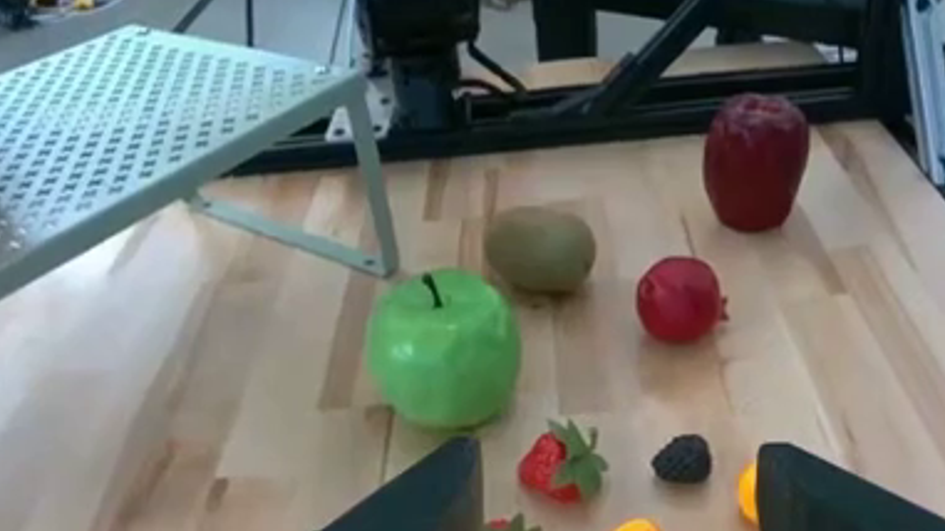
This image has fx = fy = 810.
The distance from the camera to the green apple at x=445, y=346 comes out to 376 millimetres.
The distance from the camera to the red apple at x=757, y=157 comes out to 494 millimetres.
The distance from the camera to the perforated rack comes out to 417 millimetres.
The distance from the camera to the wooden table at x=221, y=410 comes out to 438 millimetres.
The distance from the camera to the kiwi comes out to 473 millimetres.
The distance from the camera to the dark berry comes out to 367 millimetres.
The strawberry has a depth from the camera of 363 millimetres.
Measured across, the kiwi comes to 67 millimetres.
